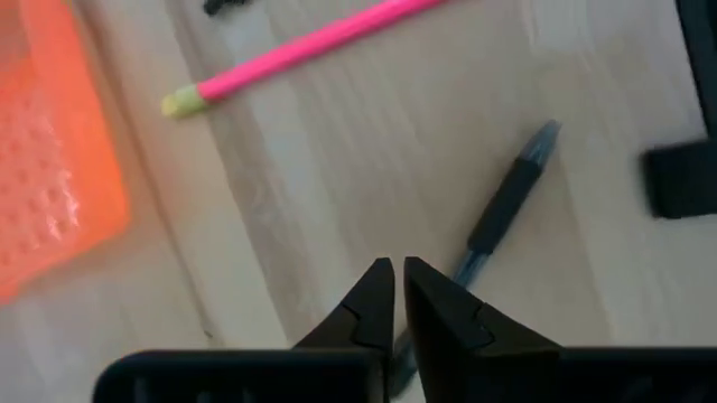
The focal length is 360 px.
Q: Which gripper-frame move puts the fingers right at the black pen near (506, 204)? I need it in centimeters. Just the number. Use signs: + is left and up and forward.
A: (-4.7, 0.7, 3.7)
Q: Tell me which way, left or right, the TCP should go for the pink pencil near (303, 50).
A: left
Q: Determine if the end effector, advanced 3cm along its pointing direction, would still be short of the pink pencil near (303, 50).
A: yep
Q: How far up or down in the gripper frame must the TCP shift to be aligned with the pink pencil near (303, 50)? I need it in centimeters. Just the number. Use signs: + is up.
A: 6.4
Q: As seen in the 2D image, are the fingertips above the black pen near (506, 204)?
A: nope
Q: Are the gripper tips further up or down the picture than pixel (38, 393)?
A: up
